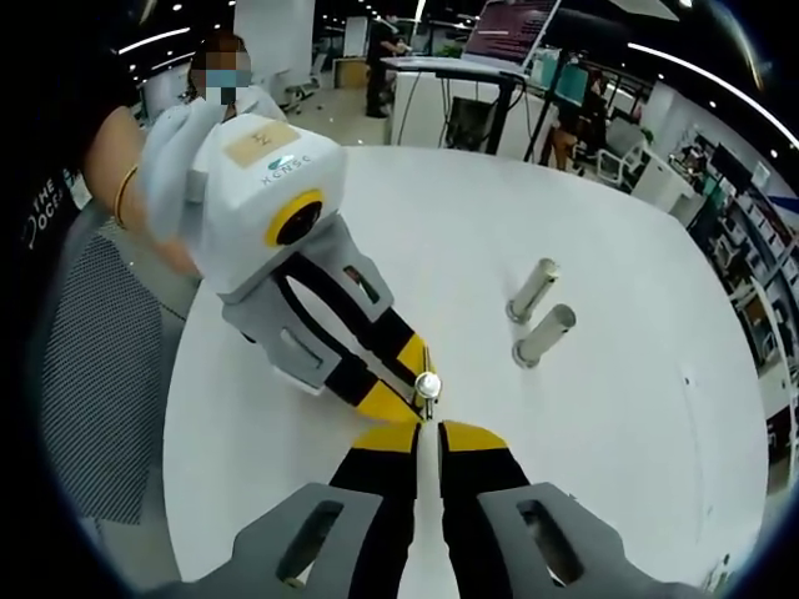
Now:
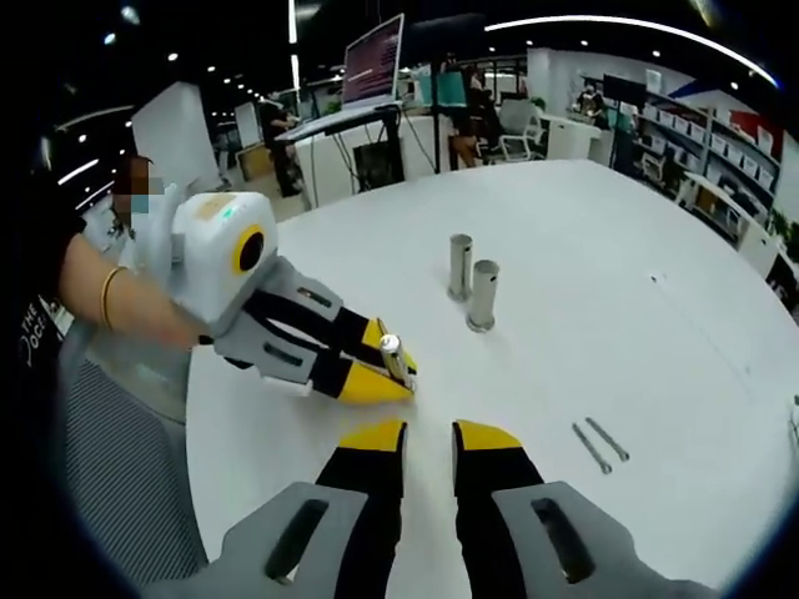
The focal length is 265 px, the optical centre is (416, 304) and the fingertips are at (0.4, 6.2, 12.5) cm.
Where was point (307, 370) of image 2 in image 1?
[325, 373]
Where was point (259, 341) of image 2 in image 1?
[277, 322]
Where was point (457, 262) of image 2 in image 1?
[533, 286]
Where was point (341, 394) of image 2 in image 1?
[358, 406]
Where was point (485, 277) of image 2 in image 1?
[558, 326]
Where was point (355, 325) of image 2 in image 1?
[396, 333]
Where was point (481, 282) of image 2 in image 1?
[550, 327]
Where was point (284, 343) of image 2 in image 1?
[306, 333]
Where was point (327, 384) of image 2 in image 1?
[344, 389]
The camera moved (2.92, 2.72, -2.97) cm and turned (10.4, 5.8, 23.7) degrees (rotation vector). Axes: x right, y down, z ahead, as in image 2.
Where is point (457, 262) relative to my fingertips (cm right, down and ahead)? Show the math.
Match in image 1: (533, 286)
Lens distortion: too large to triangulate
Estimated depth ≈ 23.4 cm
Right of the camera = (x - centre x) * depth / focal length = (457 - 416) * 23.4 / 265 = 3.6 cm
Down from the camera = (y - centre y) * depth / focal length = (262 - 304) * 23.4 / 265 = -3.7 cm
Offset = (right, down, depth) - fingertips = (3.6, -3.7, 23.4) - (0.4, 6.2, 12.5) = (3.2, -9.9, 10.9) cm
Is that point where the fingertips would close? no
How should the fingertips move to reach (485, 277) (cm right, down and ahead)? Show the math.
Match in image 1: (558, 326)
Lens distortion: too large to triangulate
Estimated depth ≈ 19.1 cm
Right of the camera = (x - centre x) * depth / focal length = (485 - 416) * 19.1 / 265 = 5.0 cm
Down from the camera = (y - centre y) * depth / focal length = (277 - 304) * 19.1 / 265 = -1.9 cm
Offset = (right, down, depth) - fingertips = (5.0, -1.9, 19.1) - (0.4, 6.2, 12.5) = (4.6, -8.1, 6.6) cm
Is that point where the fingertips would close? no
